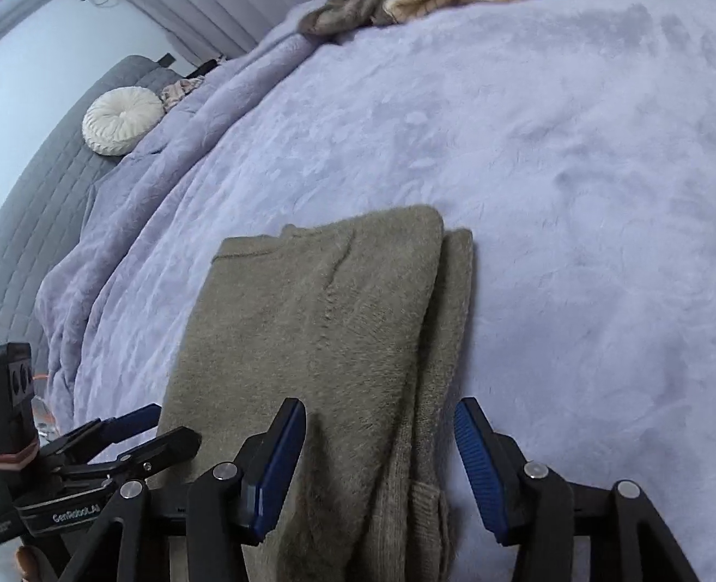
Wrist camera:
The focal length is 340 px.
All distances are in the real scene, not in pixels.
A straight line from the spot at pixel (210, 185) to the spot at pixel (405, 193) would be 36.4 centimeters long.
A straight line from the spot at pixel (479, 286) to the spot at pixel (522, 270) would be 2.5 centimeters long.
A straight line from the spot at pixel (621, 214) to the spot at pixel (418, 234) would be 12.2 centimeters long.
